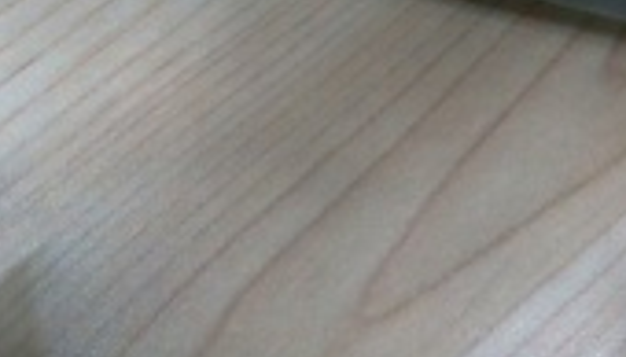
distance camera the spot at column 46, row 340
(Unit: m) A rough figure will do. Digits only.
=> 0.10
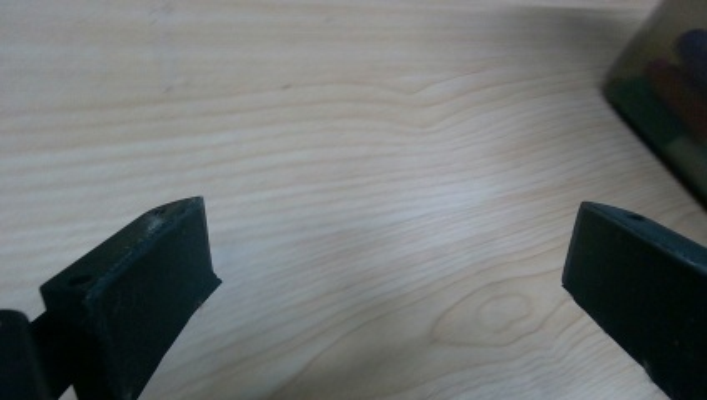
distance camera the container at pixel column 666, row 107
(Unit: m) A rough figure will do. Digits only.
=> 0.20
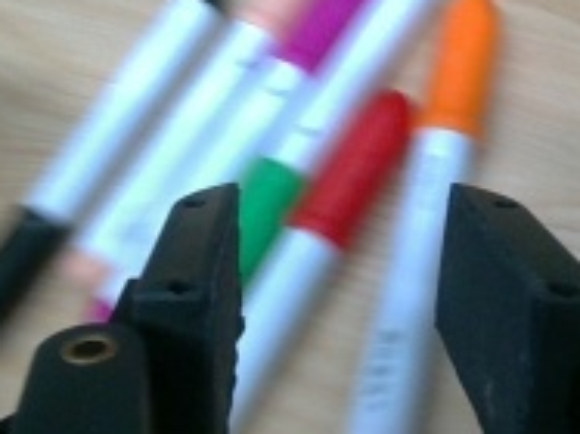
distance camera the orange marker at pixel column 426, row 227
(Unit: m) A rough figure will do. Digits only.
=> 0.16
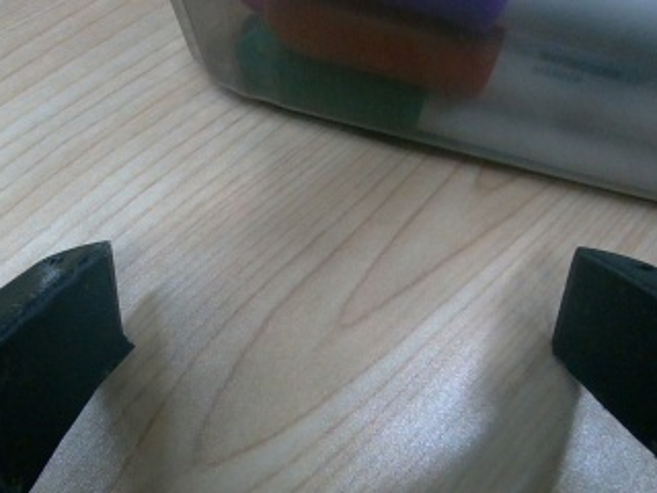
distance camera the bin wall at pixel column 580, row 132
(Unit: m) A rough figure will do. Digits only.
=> 0.11
